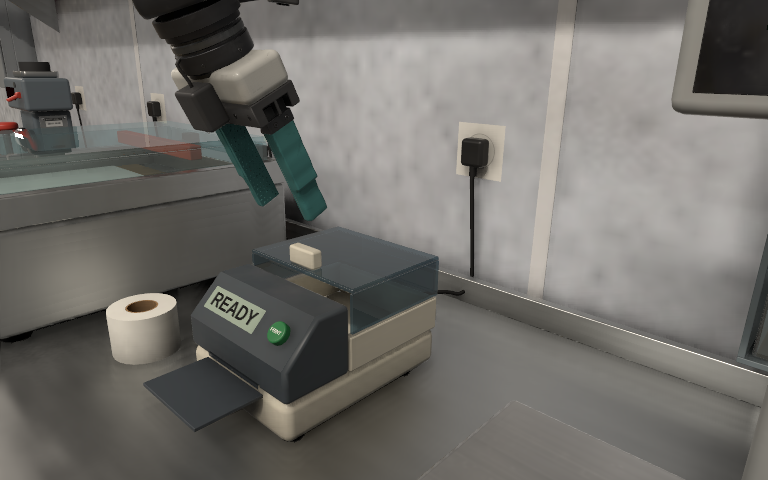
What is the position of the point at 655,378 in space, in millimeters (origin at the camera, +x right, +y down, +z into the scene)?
(320, 163, 624)

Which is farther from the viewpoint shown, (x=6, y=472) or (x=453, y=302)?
(x=453, y=302)

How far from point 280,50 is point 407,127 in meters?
0.350

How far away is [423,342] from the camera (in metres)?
0.618

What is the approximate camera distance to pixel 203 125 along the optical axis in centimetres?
44.2

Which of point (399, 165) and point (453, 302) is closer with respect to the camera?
point (453, 302)

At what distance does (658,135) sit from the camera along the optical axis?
604 mm

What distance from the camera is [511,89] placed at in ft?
2.345

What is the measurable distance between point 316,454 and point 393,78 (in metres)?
0.587

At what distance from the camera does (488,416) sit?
0.551 meters

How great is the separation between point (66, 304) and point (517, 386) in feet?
1.929

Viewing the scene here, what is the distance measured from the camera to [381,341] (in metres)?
0.558

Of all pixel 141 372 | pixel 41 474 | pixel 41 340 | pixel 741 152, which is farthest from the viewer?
pixel 41 340

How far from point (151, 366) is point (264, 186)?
26.9 centimetres

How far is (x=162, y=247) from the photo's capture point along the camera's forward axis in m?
0.785

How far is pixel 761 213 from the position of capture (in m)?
0.553

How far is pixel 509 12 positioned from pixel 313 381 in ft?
1.726

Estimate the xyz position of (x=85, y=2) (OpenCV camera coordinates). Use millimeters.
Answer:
(-904, -719, 1605)

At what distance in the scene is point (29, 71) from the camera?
1167 mm

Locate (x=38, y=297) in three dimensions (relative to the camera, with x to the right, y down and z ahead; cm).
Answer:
(-44.1, 7.3, 67.7)

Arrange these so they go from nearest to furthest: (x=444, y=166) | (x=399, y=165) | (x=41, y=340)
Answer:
1. (x=41, y=340)
2. (x=444, y=166)
3. (x=399, y=165)

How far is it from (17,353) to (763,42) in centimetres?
78.9
